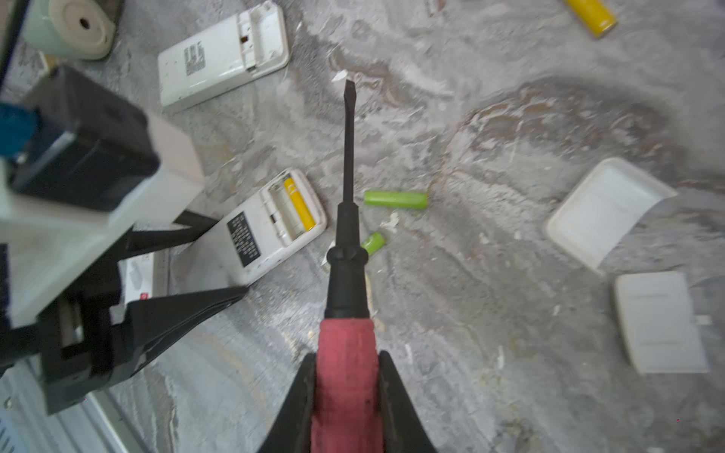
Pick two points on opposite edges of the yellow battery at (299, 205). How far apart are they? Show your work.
Real size ≈ 3.9 cm
Edges: (287, 179), (311, 228)
Apparent size = √((311 − 287)² + (228 − 179)²) = 55 px
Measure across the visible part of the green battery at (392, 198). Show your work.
Real size ≈ 4.3 cm
Edges: (364, 196), (427, 201)
Apparent size = √((427 − 364)² + (201 − 196)²) = 63 px
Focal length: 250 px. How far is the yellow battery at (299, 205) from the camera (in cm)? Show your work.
Distance = focal length × real size ÷ apparent size = 250 × 3.9 ÷ 55 = 17.7 cm
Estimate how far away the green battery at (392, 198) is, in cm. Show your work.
Distance = focal length × real size ÷ apparent size = 250 × 4.3 ÷ 63 = 17.1 cm
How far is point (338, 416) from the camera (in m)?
0.070
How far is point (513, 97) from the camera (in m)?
0.169
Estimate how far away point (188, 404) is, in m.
0.209
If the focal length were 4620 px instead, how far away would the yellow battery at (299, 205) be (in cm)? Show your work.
Distance = focal length × real size ÷ apparent size = 4620 × 3.9 ÷ 55 = 327.6 cm
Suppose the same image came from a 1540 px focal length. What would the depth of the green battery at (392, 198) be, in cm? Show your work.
Distance = focal length × real size ÷ apparent size = 1540 × 4.3 ÷ 63 = 105.1 cm
